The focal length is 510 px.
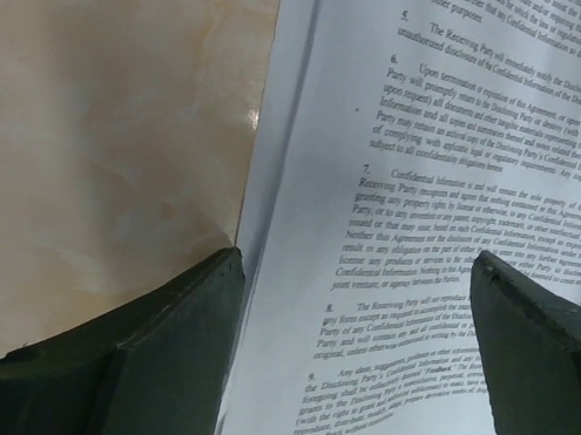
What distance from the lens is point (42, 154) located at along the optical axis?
12.4 cm

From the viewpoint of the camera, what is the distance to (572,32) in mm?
181

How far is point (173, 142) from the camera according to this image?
13.6 cm

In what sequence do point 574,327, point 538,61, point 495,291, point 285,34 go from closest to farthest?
1. point 574,327
2. point 495,291
3. point 285,34
4. point 538,61

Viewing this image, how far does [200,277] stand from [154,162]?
0.113ft

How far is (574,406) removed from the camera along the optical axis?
7.3cm

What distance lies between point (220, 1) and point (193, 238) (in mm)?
64

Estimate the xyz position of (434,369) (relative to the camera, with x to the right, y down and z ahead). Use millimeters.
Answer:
(63, 66, 217)

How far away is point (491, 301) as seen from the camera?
119mm

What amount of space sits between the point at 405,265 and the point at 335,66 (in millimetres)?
80

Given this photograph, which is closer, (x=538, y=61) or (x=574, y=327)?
(x=574, y=327)

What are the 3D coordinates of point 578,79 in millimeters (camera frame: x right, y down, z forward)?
(117, -57, 192)

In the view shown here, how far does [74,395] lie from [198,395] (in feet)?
0.169

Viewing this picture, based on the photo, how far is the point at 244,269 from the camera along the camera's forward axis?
0.520 ft

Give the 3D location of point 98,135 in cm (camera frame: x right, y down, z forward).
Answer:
(-4.6, -2.0, 12.8)

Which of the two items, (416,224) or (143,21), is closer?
(143,21)

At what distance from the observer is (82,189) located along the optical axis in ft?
0.430

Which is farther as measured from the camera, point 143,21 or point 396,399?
point 396,399

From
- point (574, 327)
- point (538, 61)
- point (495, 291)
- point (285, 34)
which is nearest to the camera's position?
point (574, 327)

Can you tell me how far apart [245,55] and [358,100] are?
38 mm

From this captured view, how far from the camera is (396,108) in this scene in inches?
6.31

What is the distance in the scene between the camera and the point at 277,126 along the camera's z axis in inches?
5.74

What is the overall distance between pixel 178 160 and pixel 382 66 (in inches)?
2.64
